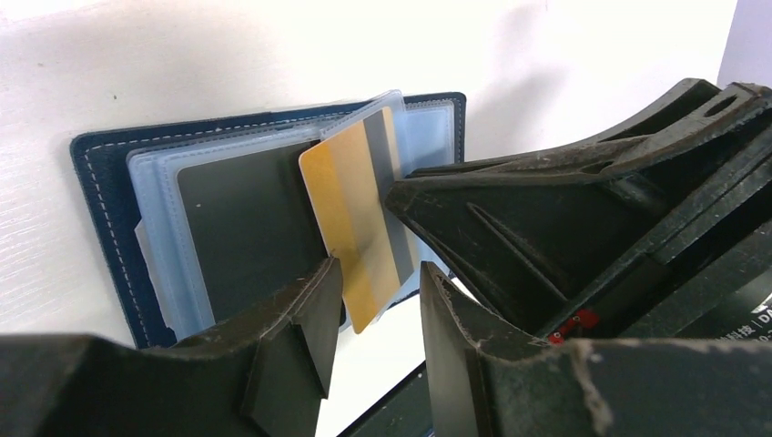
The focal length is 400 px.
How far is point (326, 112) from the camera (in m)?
0.150
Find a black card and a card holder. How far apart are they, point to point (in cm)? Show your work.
Black card: at (259, 243), depth ≈ 14.0 cm
Card holder: at (103, 149), depth ≈ 10.7 cm
Gap in the image plane ≈ 4.2 cm
Depth gap = 14.0 − 10.7 = 3.3 cm
Total distance = √(gap in the image plane² + depth gap²) = √(4.2² + 3.3²) = 5.3 cm
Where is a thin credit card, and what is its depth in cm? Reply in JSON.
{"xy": [350, 166], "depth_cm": 15.3}
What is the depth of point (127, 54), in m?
0.107
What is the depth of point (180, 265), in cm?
12.5
